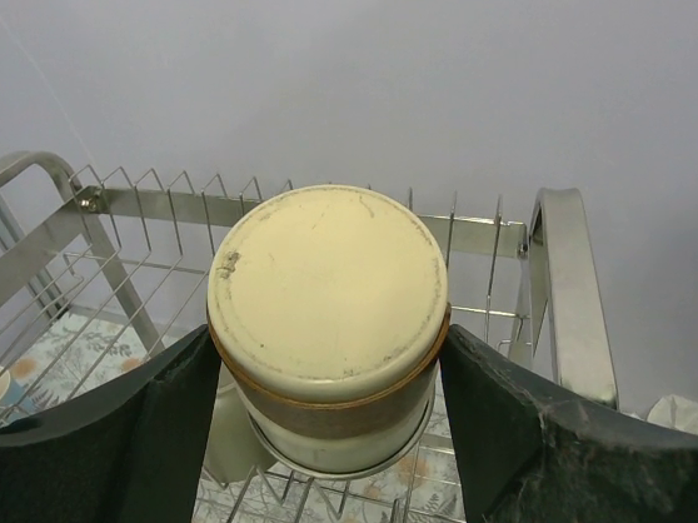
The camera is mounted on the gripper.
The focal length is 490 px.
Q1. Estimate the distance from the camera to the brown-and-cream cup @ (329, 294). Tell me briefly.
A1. The camera depth at the brown-and-cream cup @ (329, 294) is 12 centimetres.

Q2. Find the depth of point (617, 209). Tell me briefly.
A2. The z-distance from the camera to point (617, 209) is 46 centimetres.

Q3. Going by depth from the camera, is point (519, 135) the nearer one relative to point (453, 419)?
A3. No

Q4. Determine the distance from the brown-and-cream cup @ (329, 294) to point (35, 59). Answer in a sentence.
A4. A straight line from the brown-and-cream cup @ (329, 294) to point (35, 59) would be 59 centimetres long.

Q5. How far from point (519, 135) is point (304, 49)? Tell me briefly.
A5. The straight-line distance between point (304, 49) and point (519, 135) is 21 centimetres.

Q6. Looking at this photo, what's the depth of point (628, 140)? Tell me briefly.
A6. The range from the camera to point (628, 140) is 42 centimetres.

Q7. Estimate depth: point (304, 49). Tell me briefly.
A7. Looking through the camera, point (304, 49) is about 45 centimetres away.

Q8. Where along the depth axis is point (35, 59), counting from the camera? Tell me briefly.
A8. Point (35, 59) appears at a camera distance of 54 centimetres.

